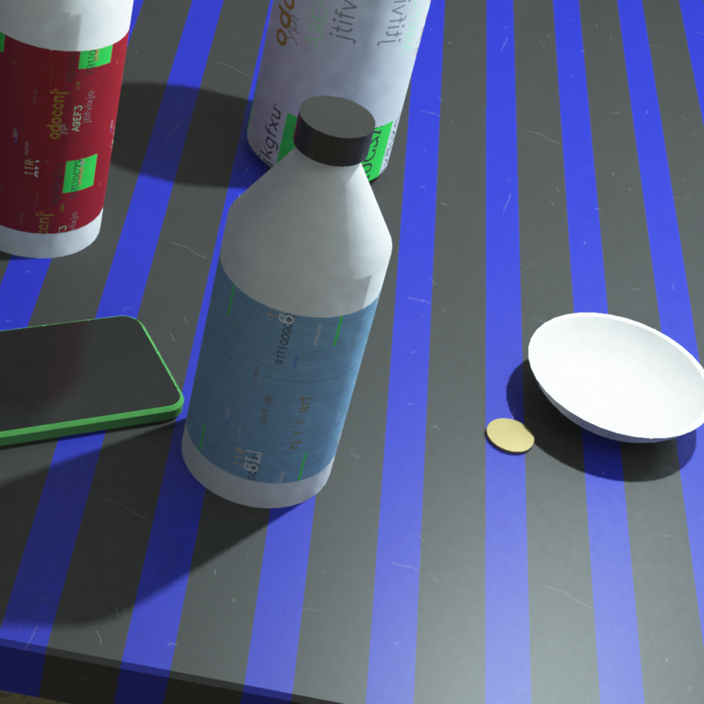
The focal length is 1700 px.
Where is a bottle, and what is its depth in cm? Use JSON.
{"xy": [289, 316], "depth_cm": 67.3}
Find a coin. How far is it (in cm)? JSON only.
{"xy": [510, 436], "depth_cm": 80.9}
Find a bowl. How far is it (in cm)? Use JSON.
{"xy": [618, 377], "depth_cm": 86.0}
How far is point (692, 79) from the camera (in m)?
1.145
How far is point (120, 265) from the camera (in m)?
0.851
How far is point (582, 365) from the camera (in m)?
0.861
